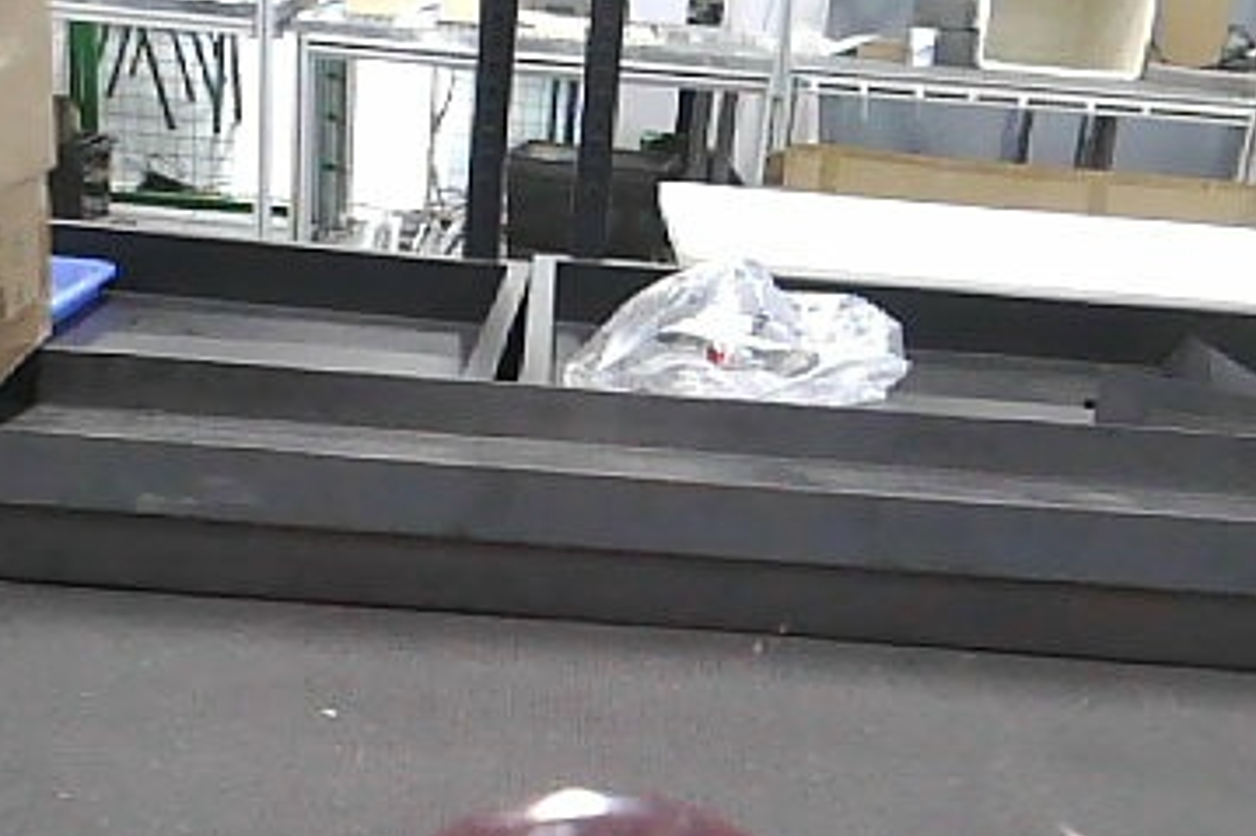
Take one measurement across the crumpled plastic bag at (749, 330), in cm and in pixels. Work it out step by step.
Actual size ≈ 26.1 cm
Edges: (607, 321), (900, 341)
Size in pixels = √((900 - 607)² + (341 - 321)²) = 294 px
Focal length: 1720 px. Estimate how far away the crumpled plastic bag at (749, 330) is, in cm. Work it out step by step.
Distance = focal length × actual size / size in pixels = 1720 × 26.1 / 294 = 152.7 cm
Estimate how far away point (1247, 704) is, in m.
0.80
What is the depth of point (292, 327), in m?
1.71
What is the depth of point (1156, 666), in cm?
83.5
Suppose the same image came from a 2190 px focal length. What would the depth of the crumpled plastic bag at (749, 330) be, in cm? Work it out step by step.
Distance = focal length × actual size / size in pixels = 2190 × 26.1 / 294 = 194.4 cm
